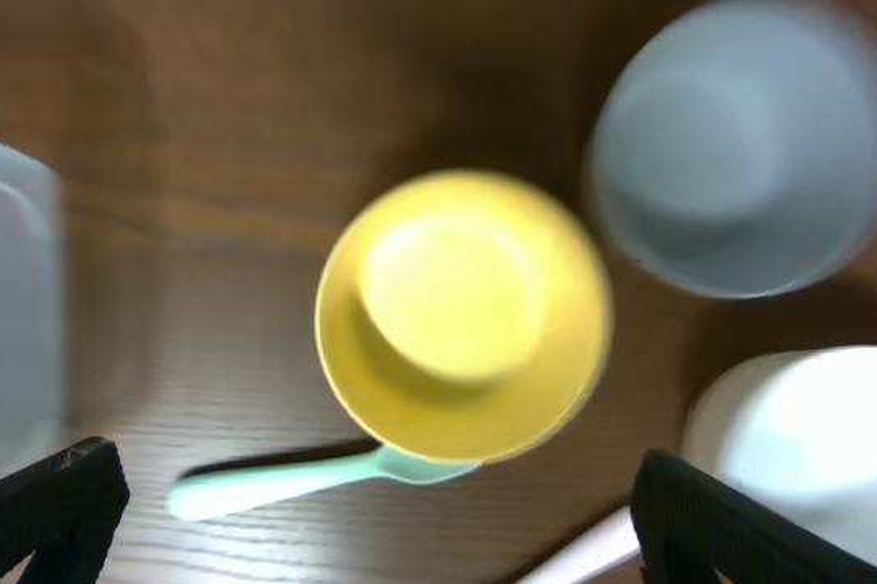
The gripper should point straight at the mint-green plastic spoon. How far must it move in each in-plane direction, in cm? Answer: 7.6 cm to the left, 12.4 cm down
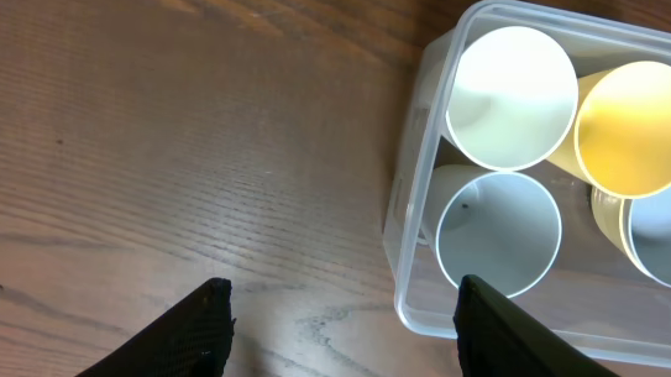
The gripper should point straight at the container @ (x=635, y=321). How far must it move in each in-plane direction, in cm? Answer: 26.7 cm to the right, 21.6 cm down
